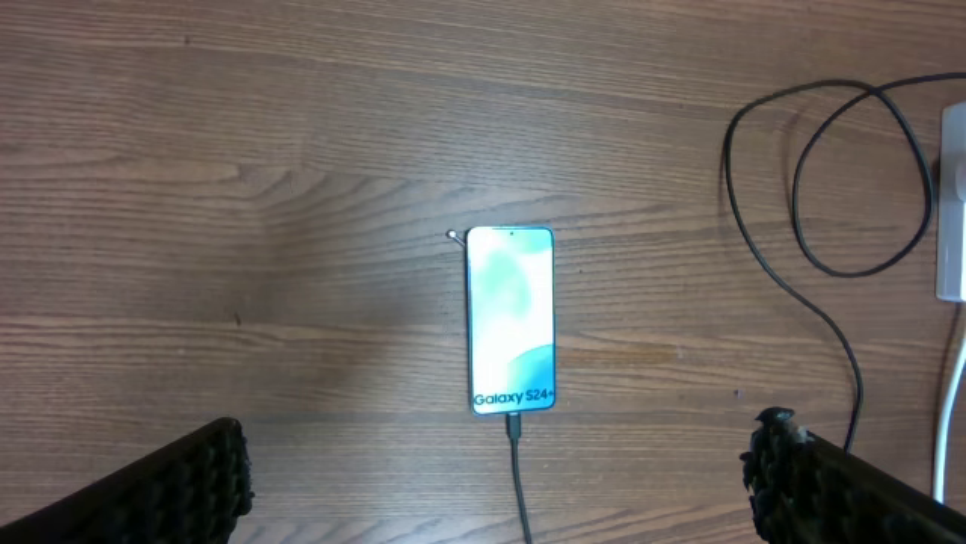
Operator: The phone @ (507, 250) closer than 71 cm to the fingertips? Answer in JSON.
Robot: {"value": true}
